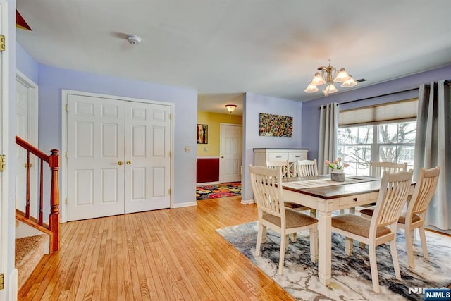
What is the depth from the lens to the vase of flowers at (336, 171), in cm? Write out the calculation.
Opposite edges: (339, 157), (339, 182)
Physical size across the view: about 28.5 cm
Size in pixels = 182 - 157 = 25 px
Focal length: about 200 px
Depth = focal length * physical size / size in pixels = 200 * 28.5 / 25 = 228.0 cm
